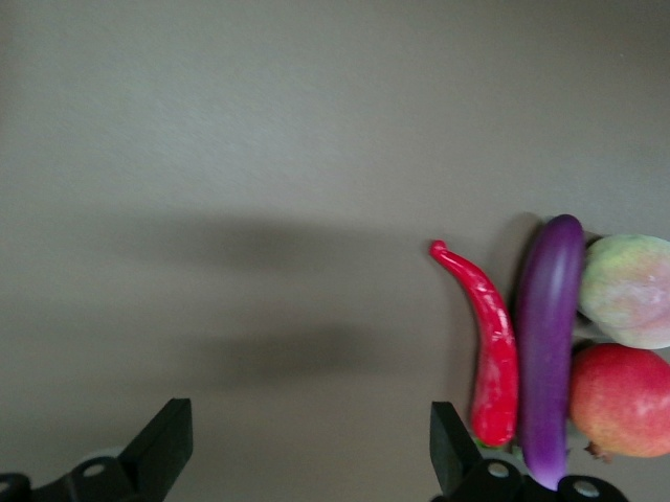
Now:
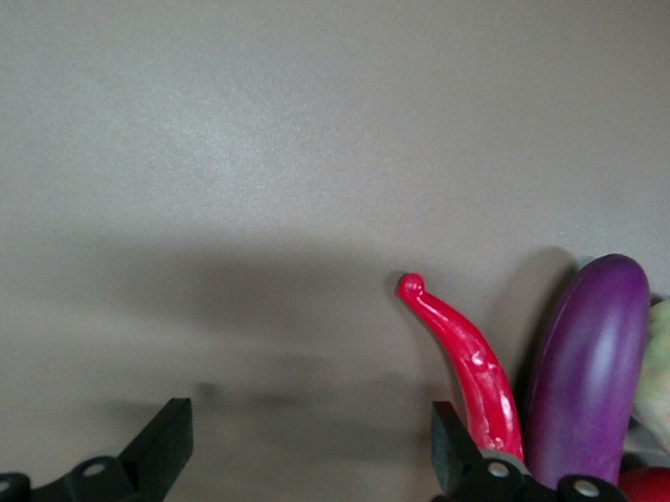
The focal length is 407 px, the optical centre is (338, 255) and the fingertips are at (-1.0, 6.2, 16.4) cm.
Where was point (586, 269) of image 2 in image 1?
[546, 226]
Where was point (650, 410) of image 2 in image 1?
[588, 307]
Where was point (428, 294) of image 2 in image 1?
[449, 252]
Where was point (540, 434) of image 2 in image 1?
[523, 327]
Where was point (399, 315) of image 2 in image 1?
[431, 267]
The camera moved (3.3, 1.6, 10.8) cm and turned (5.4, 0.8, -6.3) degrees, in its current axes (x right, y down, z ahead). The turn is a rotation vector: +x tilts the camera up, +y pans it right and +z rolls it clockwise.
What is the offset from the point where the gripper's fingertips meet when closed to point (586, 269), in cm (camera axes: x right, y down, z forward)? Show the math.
Same point in image 1: (546, 226)
Lens distortion: small
Without the rotation = (546, 226) rotated by (-5.4, -0.8, 6.3) degrees = (539, 287)
Parallax in x = 539 - 586 = -47 px
Pixels from centre = 539 - 338 = 201 px
Depth = (focal length * move right - pixels from centre * move ahead) / parallax = (407 * 3.3 - 201 * 10.8) / (-47) = (1343.1 - 2170.8) / (-47) = -827.7 / (-47) = 17.6 cm
Right of the camera = (x - centre x) * depth / focal length = (586 - 338) * 17.6 / 407 = 10.7 cm
Down from the camera = (y - centre y) * depth / focal length = (269 - 255) * 17.6 / 407 = 0.6 cm
From the fingertips = (right, down, depth) - fingertips = (10.7, 0.6, 17.6) - (-1.0, 6.2, 16.4) = (11.7, -5.6, 1.2) cm
Is that point where the fingertips would close? no
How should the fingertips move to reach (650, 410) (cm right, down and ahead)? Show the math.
Same point in image 1: (588, 307)
Lens distortion: small
Without the rotation = (588, 307) rotated by (-5.4, -0.8, 6.3) degrees = (576, 373)
Parallax in x = 576 - 650 = -74 px
Pixels from centre = 576 - 338 = 238 px
Depth = (focal length * move right - pixels from centre * move ahead) / parallax = (407 * 3.3 - 238 * 10.8) / (-74) = (1343.1 - 2570.4) / (-74) = -1227.3 / (-74) = 16.6 cm
Right of the camera ≈ 12.9 cm
Down from the camera ≈ 6.4 cm
From the fingertips = (right, down, depth) - fingertips = (12.9, 6.4, 16.6) - (-1.0, 6.2, 16.4) = (13.9, 0.2, 0.2) cm
Is that point where the fingertips would close? no
